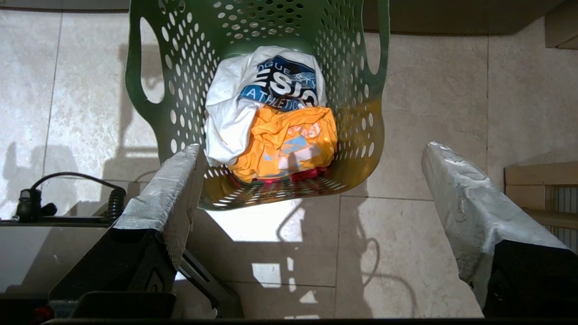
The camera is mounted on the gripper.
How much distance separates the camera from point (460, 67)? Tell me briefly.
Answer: About 66.4 cm.
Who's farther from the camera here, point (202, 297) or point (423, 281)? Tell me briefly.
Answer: Looks like point (423, 281).
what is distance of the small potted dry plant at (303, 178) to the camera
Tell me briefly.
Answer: I don't see any small potted dry plant in this image.
